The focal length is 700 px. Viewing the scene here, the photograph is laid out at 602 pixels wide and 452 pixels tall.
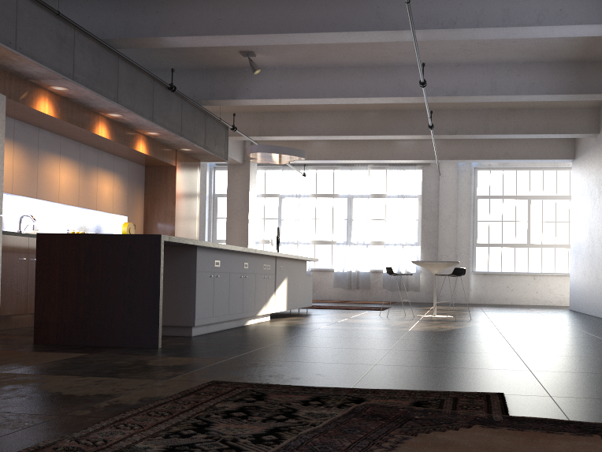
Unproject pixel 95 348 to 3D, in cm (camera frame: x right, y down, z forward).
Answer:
(-169, 102, 590)

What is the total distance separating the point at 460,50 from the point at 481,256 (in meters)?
9.83

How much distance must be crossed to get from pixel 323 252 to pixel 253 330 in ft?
38.6

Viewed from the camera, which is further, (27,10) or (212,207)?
(212,207)

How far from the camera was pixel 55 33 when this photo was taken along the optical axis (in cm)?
770

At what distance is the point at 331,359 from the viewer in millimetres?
5296

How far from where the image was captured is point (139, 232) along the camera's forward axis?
1187 centimetres

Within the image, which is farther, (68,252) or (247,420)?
(68,252)

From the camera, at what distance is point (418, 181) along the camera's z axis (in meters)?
19.4

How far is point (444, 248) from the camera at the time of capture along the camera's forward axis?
18804 mm

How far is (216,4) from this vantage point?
28.2 feet

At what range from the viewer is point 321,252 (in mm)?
19821

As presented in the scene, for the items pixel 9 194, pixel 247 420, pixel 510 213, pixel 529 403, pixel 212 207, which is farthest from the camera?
pixel 212 207

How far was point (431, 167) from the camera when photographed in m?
19.2

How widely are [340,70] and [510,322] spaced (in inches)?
188

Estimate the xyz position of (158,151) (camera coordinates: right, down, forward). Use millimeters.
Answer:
(-2229, -1170, 11341)

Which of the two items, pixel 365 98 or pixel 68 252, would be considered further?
pixel 365 98

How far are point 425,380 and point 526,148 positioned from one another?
12903 mm

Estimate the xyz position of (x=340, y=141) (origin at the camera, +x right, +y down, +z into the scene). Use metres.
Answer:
(0.97, -2.03, 17.01)

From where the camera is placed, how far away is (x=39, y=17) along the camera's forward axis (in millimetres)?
7422

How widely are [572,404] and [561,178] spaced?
16.4 m

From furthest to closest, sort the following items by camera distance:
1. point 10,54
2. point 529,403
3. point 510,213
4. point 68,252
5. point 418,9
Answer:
point 510,213, point 418,9, point 10,54, point 68,252, point 529,403

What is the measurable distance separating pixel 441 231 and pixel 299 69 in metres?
8.84
